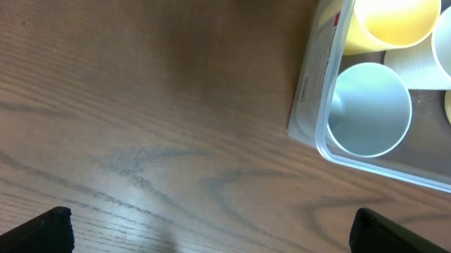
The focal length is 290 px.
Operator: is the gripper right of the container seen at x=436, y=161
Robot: no
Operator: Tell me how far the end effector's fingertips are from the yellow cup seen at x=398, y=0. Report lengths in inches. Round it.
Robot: approximately 11 inches
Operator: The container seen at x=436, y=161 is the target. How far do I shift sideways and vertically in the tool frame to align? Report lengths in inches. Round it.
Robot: 10 inches to the right, then 5 inches down
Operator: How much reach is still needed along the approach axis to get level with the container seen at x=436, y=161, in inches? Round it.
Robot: approximately 8 inches
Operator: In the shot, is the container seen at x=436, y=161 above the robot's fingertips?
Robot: yes
